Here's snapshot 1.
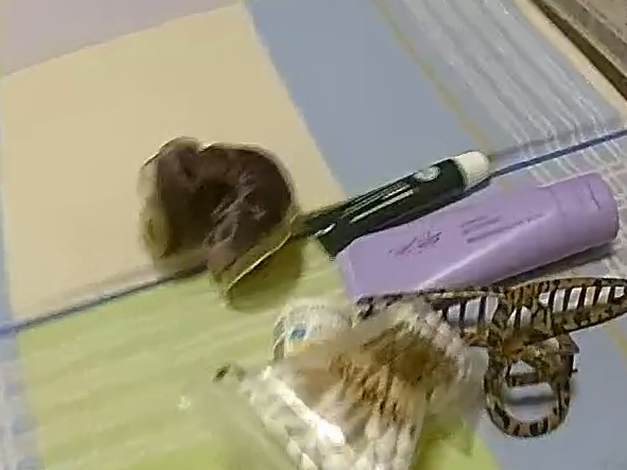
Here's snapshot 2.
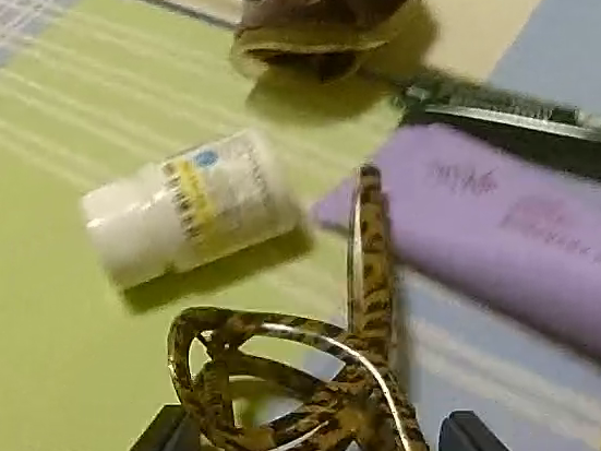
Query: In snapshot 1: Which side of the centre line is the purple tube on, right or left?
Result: right
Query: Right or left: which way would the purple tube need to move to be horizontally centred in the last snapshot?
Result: left
